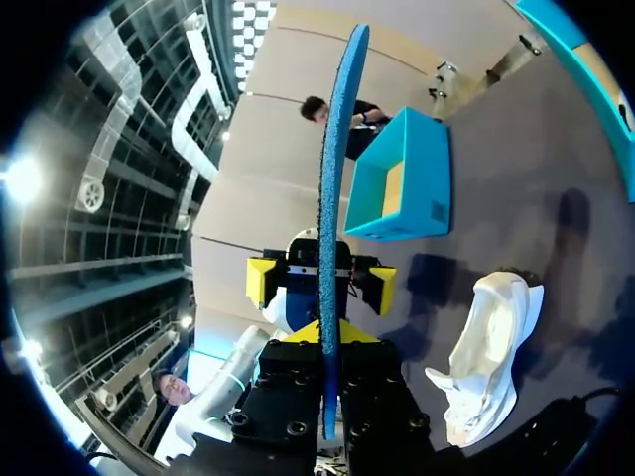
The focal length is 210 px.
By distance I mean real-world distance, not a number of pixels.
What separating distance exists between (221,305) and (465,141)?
2.12m

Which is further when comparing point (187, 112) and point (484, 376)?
point (187, 112)

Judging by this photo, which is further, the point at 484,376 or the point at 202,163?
the point at 202,163

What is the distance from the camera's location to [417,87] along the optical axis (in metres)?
1.61

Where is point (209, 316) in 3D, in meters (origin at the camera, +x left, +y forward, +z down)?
(1.222, 1.752, 0.733)

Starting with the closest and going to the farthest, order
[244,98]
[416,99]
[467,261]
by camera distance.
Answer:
[467,261] < [244,98] < [416,99]

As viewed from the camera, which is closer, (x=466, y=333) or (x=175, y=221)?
(x=466, y=333)

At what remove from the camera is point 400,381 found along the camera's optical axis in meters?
0.07

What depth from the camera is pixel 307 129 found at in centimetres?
170.6

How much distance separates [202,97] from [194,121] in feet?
2.23

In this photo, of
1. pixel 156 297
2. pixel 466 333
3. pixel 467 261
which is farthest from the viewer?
pixel 156 297

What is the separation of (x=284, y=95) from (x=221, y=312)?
7.150ft

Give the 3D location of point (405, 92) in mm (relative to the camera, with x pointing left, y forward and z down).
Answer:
(-757, 1639, -1556)

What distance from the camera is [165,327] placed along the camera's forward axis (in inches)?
180.87

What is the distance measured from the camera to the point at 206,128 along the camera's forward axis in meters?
4.46

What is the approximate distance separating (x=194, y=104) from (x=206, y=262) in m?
4.52

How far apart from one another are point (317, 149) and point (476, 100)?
5.320ft

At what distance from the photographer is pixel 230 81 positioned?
402.1 cm

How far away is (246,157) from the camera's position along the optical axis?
1.69m

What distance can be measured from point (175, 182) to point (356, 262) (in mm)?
6205

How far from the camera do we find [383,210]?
76.9cm

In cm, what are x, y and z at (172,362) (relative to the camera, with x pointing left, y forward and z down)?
(522.4, 450.1, 388.7)

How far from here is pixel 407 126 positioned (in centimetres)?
40.6
